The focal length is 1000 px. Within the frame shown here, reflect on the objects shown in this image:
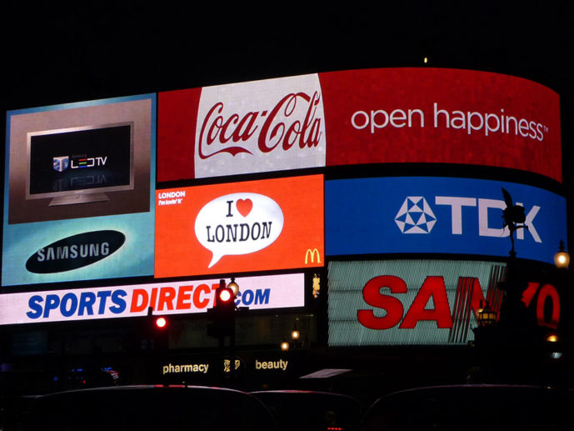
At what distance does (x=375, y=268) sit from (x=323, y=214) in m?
3.10

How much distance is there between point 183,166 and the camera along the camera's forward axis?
4530 centimetres

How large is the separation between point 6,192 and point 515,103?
24463 millimetres

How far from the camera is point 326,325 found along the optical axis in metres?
41.8

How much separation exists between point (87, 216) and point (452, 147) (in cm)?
1701

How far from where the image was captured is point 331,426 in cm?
1297

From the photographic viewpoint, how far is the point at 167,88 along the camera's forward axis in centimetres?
4887

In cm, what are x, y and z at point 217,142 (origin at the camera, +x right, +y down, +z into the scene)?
(-309, -324, 4477)

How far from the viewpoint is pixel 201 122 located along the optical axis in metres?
45.5

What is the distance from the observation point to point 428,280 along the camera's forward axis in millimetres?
41142

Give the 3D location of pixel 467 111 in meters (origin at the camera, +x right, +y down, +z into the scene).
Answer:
(7.86, -4.52, 43.41)

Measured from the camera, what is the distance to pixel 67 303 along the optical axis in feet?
152

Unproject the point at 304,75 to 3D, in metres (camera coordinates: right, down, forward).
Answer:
(0.77, -6.13, 43.81)

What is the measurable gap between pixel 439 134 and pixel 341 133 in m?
4.17

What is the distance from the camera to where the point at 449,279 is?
41410mm

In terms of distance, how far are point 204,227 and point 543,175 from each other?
15.4 m

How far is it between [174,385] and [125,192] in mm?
39482

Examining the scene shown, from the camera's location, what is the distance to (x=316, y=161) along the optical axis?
141 ft
